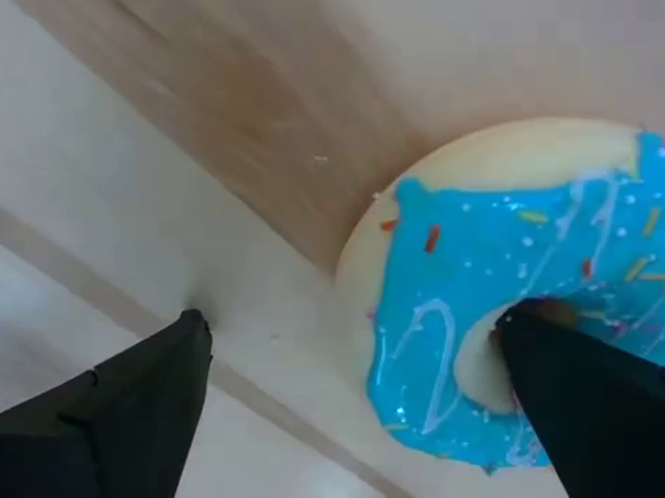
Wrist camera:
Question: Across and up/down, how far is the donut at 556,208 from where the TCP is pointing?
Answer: 0.031 meters to the right and 0.036 meters up.

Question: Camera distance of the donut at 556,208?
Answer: 0.077 meters.

